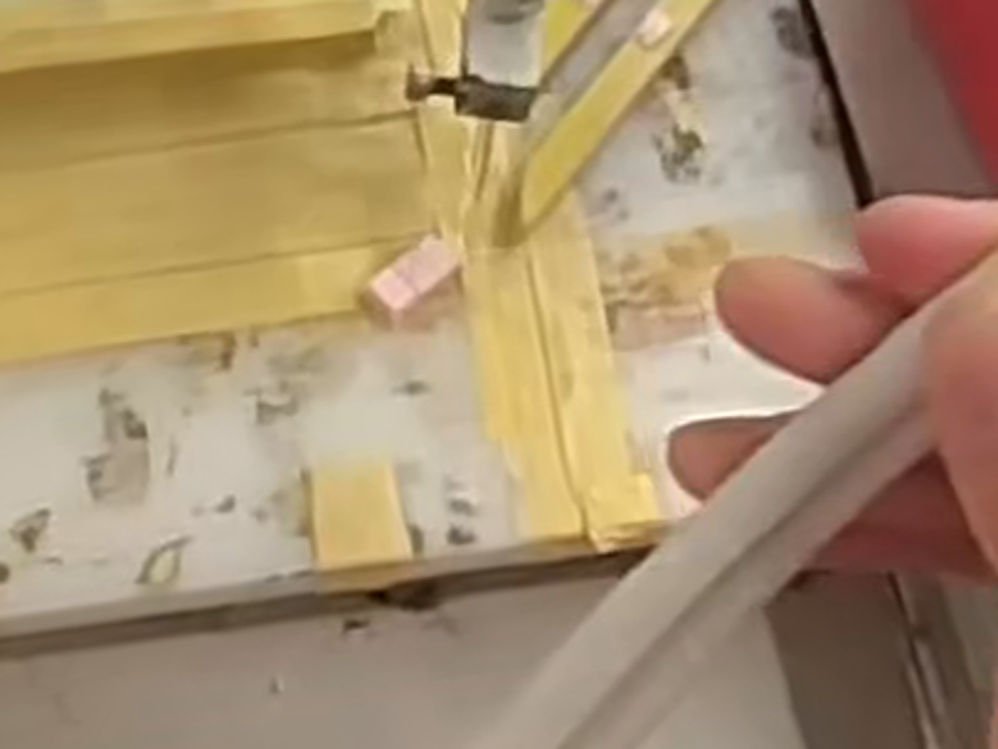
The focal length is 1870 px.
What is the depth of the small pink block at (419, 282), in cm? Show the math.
Endpoints: (372, 308), (461, 242)
Physical span ≈ 2.5 cm
Span in pixels = √((461 − 372)² + (308 − 242)²) = 111 px
Distance = focal length × physical span ÷ span in pixels = 1870 × 2.5 ÷ 111 = 42.1 cm
